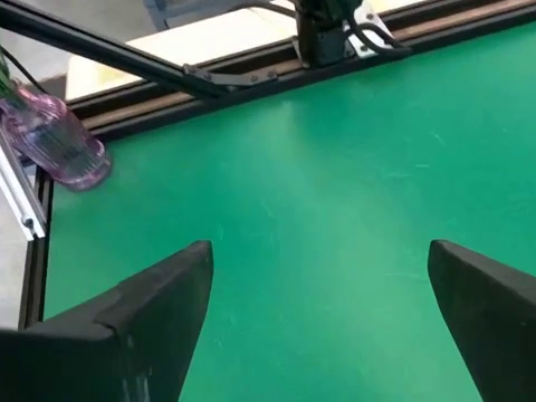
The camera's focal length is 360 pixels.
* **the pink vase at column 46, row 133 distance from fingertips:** 0.359 m
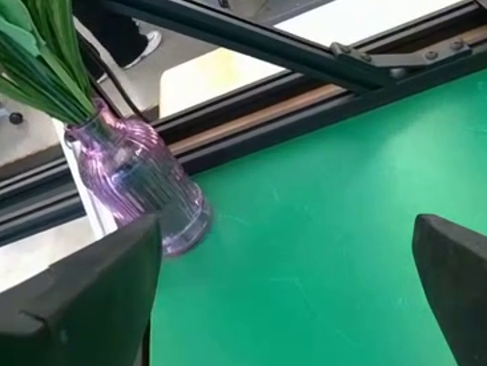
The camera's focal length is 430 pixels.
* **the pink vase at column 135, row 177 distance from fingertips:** 0.204 m
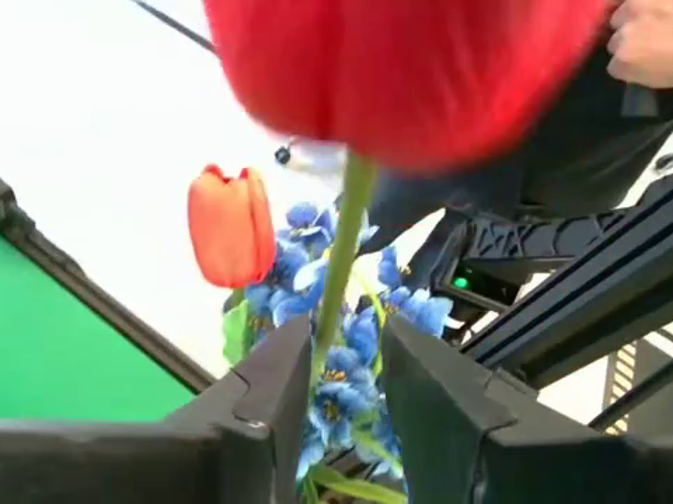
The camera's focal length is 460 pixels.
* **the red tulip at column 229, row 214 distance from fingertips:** 0.083 m
